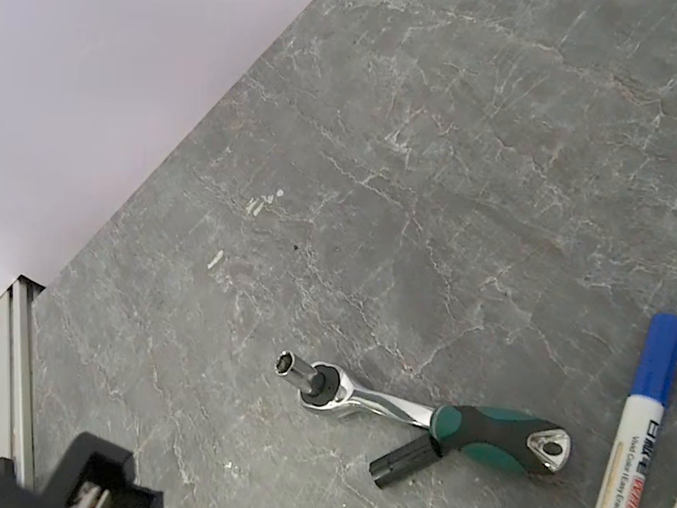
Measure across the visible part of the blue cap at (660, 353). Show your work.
Physical size ~ 3.4 cm
Endpoints: (649, 397), (671, 313)
Size in pixels = sqrt((671 - 649)**2 + (397 - 313)**2) = 87 px
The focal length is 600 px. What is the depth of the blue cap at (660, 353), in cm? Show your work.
Distance = focal length * physical size / size in pixels = 600 * 3.4 / 87 = 23.4 cm
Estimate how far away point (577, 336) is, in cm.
27.6
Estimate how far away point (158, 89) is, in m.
0.559
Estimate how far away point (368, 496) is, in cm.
30.8
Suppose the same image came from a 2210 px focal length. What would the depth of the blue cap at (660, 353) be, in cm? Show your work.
Distance = focal length * physical size / size in pixels = 2210 * 3.4 / 87 = 86.4 cm
